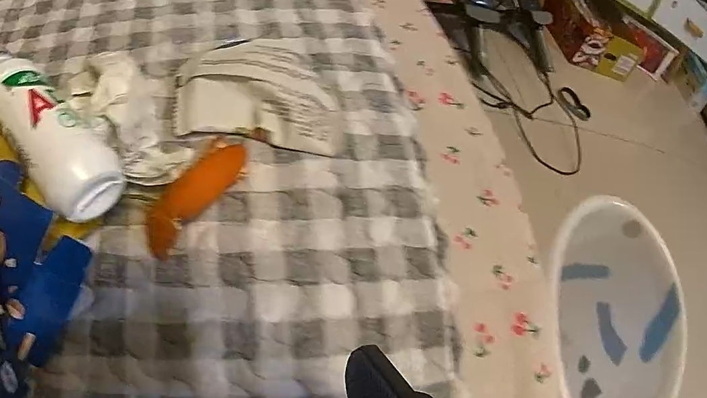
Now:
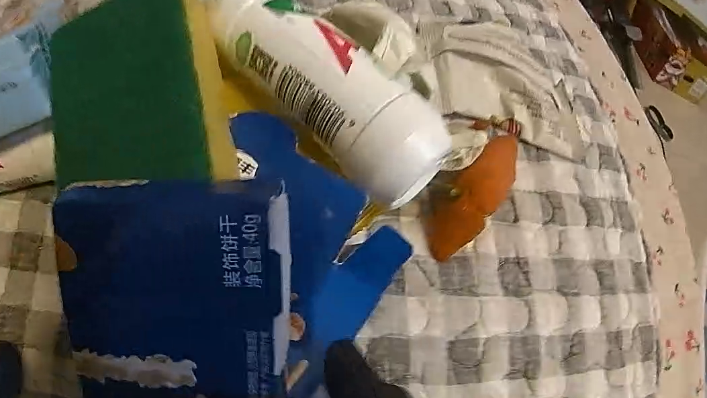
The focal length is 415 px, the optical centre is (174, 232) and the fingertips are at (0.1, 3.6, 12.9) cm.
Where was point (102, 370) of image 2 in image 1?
out of view
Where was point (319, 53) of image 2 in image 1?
[21, 117]
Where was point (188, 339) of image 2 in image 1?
out of view
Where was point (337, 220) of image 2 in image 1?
[35, 234]
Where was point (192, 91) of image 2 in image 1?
out of view
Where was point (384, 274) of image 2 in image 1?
[77, 271]
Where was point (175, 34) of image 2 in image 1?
out of view
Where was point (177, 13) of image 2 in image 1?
out of view
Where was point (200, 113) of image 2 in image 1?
out of view
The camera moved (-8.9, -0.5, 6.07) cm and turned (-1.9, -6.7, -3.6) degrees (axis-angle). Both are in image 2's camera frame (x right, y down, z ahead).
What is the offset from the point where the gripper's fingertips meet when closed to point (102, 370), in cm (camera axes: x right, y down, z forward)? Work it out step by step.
Same point in image 1: out of view, so can't triangulate
Depth by eye: about 11.0 cm
Right of the camera: about -2.0 cm
Down from the camera: about 3.8 cm
From the fingertips = (right, down, depth) - fingertips = (-2.0, 3.8, 11.0) - (0.1, 3.6, 12.9) = (-2.1, 0.2, -1.9) cm
Between the fingers? maybe
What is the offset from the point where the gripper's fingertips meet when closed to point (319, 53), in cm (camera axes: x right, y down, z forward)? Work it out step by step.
Same point in image 1: (21, 117)
Lens distortion: too large to triangulate
Depth by eye: about 11.6 cm
Right of the camera: about 4.6 cm
Down from the camera: about -5.6 cm
From the fingertips = (right, down, depth) - fingertips = (4.6, -5.6, 11.6) - (0.1, 3.6, 12.9) = (4.5, -9.2, -1.3) cm
Between the fingers? no
